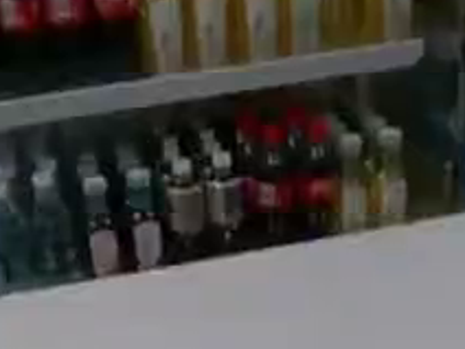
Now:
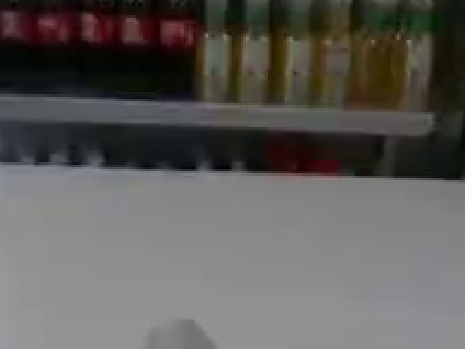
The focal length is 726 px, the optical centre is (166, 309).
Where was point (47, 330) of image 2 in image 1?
out of view
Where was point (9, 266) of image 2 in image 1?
out of view
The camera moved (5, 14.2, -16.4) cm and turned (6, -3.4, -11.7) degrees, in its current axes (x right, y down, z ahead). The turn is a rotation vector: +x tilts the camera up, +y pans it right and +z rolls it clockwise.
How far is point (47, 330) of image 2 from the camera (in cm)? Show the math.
Same point in image 1: out of view, so can't triangulate
Estimated depth ~ 28.9 cm
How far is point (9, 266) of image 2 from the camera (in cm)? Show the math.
Same point in image 1: out of view, so can't triangulate
Estimated depth ~ 34.2 cm
